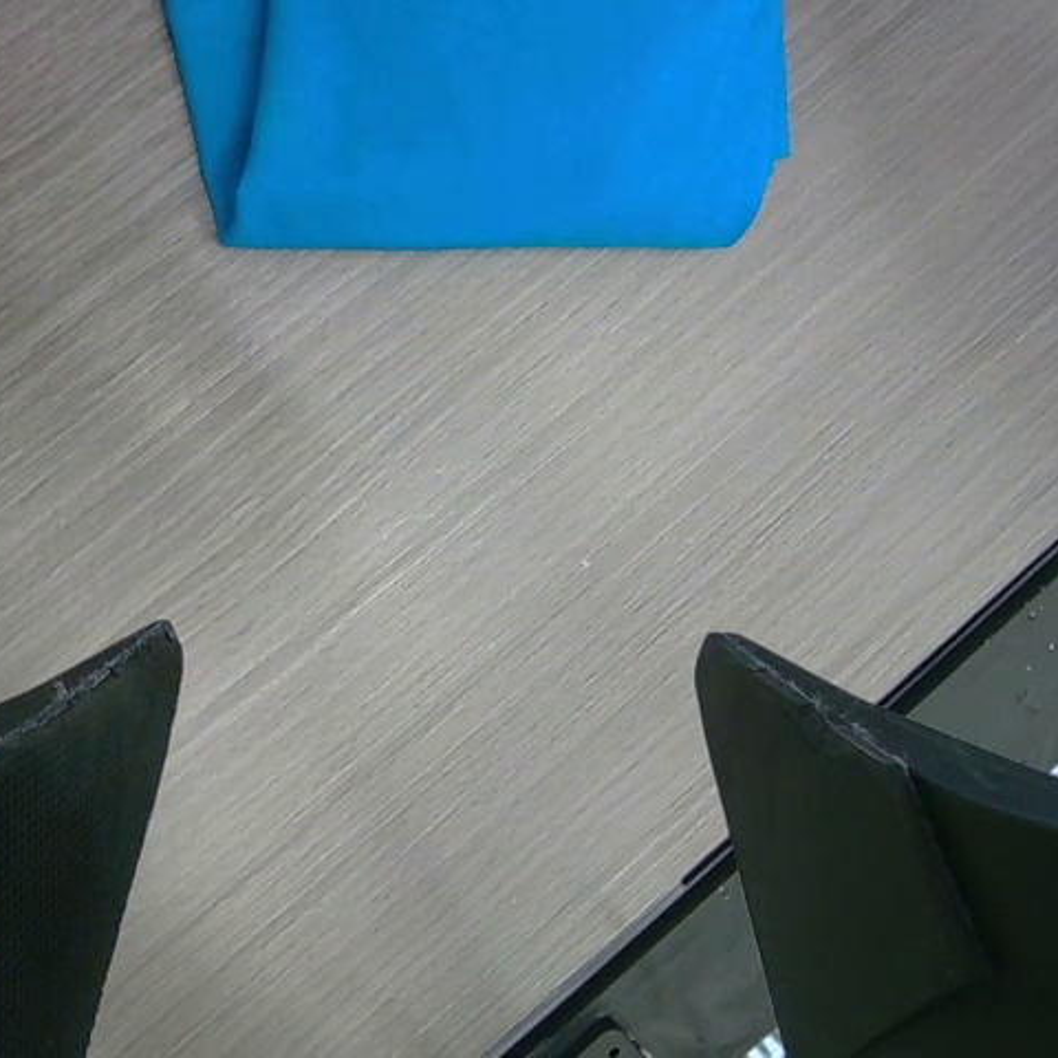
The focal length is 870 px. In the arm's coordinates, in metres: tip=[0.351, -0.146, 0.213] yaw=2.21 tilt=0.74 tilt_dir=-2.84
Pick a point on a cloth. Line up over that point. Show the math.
Cloth: at (358, 122)
Where the gripper would land: (302, 492)
Gap right in the picture ≈ 0.020 m
Gap up in the picture ≈ 0.129 m
Picture right, in the arm's axes = (cos(yaw), sin(yaw)) = (cos(2.21), sin(2.21)) = (-0.597, 0.803)
Picture up, in the arm's axes = (-sin(yaw), cos(yaw)) = (-0.803, -0.597)
Move = gap right × picture right + gap up × picture up = 0.020 × (-0.597, 0.803) + 0.129 × (-0.803, -0.597) = (-0.116, -0.061) m
Goal = tip + move = (0.351, -0.146) + (-0.116, -0.061) = (0.235, -0.207) m
Distance to move = √((-0.116)² + (-0.061)²) = 0.131 m
Lined up to begin with (within 0.02 m)? 0.131 ≥ 0.02, so no
